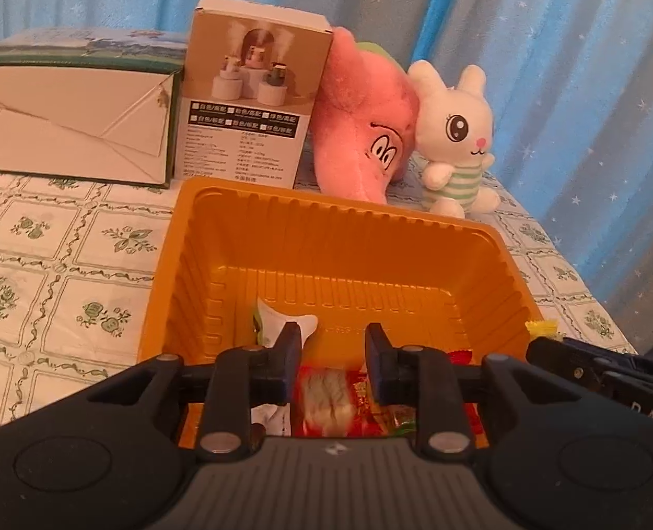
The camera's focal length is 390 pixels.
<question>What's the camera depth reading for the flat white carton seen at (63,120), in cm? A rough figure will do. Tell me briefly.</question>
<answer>It's about 30 centimetres away.</answer>
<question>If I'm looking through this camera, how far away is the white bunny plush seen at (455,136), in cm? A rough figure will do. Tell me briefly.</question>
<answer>The white bunny plush seen at (455,136) sits about 39 centimetres away.</answer>
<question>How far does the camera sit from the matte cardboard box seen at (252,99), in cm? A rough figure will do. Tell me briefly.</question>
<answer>The camera is 35 centimetres from the matte cardboard box seen at (252,99).</answer>
